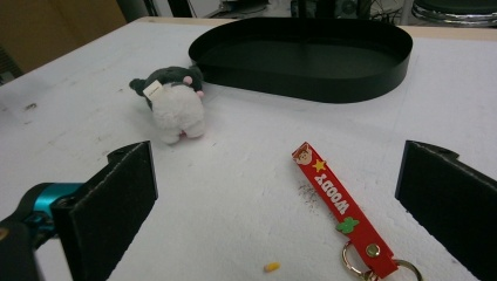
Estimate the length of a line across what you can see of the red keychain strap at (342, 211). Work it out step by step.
Real size ≈ 1.7 cm
Edge pixels: (335, 217), (355, 202)
Size in the image = √((355 - 335)² + (217 - 202)²) = 25 px
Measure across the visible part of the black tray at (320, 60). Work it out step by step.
Real size ≈ 28.6 cm
Edge pixels: (191, 57), (407, 62)
Size in the image = √((407 - 191)² + (62 - 57)²) = 216 px
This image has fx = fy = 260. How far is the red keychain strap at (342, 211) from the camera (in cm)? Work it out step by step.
Depth = focal length × real size / size in the image = 260 × 1.7 / 25 = 17.7 cm
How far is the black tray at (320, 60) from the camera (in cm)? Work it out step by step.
Depth = focal length × real size / size in the image = 260 × 28.6 / 216 = 34.4 cm
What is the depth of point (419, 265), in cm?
14.9
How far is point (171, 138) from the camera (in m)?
0.257
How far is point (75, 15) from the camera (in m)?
1.603
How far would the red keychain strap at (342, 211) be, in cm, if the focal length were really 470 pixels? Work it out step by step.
Depth = focal length × real size / size in the image = 470 × 1.7 / 25 = 32.0 cm
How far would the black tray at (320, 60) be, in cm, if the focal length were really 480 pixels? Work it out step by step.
Depth = focal length × real size / size in the image = 480 × 28.6 / 216 = 63.6 cm
